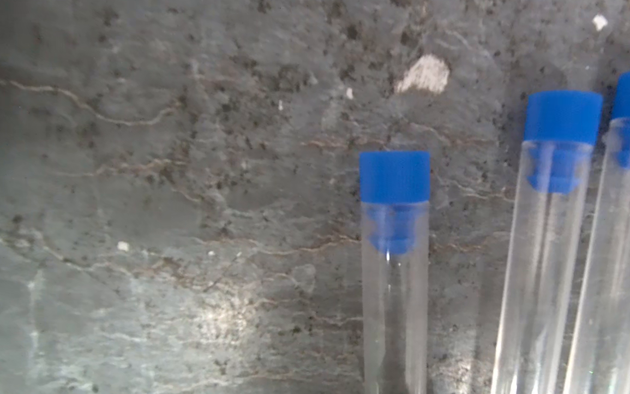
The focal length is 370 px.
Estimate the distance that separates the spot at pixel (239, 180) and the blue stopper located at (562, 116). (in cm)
Around 7 centimeters.
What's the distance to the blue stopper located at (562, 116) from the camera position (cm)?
Its depth is about 7 centimeters.
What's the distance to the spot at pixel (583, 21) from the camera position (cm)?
Estimated at 8 centimeters.
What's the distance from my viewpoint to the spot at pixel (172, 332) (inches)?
Roughly 4 inches.
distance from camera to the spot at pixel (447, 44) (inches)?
Close to 3 inches.
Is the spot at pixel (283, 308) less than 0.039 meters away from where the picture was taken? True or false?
false
